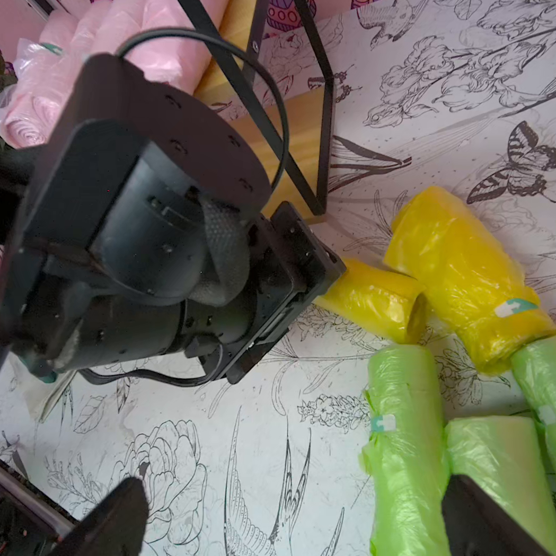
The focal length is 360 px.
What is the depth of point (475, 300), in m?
0.248
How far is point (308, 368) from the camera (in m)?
0.340
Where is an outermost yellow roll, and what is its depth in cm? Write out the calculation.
Pixel: (441, 248)
Opposite edges: (404, 208), (523, 345)
Apparent span = sqrt((523 - 404)^2 + (345 - 208)^2) = 181 px
True span ≈ 13.1 cm
Depth = focal length * true span / apparent span = 360 * 13.1 / 181 = 26.1 cm
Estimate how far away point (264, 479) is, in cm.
31.7
